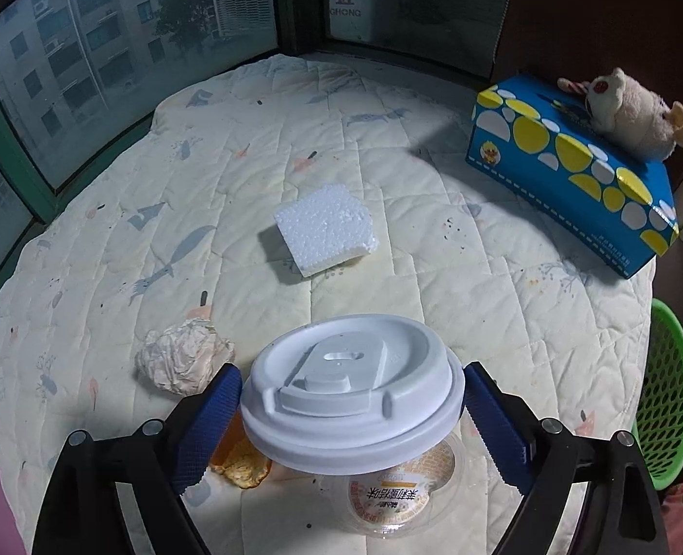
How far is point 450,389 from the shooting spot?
0.317 feet

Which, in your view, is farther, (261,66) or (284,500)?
(261,66)

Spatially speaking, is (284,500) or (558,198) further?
(558,198)

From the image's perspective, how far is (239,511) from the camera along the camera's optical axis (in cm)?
13.6

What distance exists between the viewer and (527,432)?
0.212 feet

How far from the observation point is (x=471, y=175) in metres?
0.272

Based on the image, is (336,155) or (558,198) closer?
(558,198)

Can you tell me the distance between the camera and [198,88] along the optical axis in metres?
0.401

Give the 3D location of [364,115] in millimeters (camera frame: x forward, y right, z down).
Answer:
(339, 28, -206)

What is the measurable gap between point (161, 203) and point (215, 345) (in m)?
0.211

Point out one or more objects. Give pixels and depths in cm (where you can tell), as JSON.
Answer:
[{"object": "crumpled paper ball", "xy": [183, 359], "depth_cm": 14.0}, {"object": "cup lid", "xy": [351, 392], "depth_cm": 8.7}, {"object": "tissue box", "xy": [573, 172], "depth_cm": 18.4}, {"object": "plastic cup", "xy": [398, 494], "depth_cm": 12.1}, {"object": "quilted mat", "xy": [448, 295], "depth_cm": 20.6}, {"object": "stuffed toy", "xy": [626, 113]}]

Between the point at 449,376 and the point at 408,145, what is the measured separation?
273mm

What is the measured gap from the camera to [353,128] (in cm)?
32.2

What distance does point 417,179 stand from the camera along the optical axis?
27.0cm

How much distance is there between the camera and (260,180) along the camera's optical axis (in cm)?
28.2

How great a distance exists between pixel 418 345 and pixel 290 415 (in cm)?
5.4

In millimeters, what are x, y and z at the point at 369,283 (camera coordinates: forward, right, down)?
(216, 20, 4)
